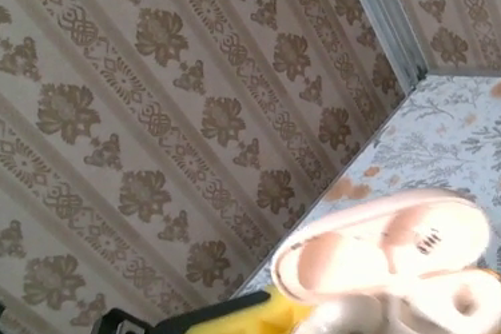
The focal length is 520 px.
Of the two objects, the lid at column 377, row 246 and the earbud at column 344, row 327, the one with the shorter real length is the earbud.
In image terms, the vertical direction the earbud must move to reach the lid is up.
To get the lid at column 377, row 246 to the position of the charging case at column 394, row 286, move it in camera terms 0.1 inches to the right, 0.3 inches down and 0.2 inches back.
For horizontal centring in the image, the earbud has to move to the left.
